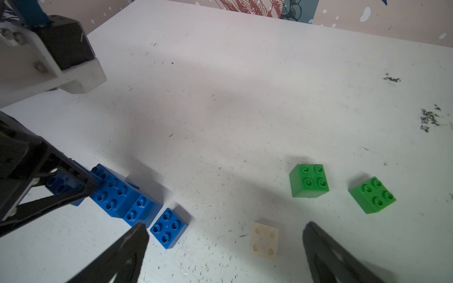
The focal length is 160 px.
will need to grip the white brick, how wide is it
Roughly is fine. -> Roughly 0.03m
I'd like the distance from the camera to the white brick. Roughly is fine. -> Roughly 0.18m
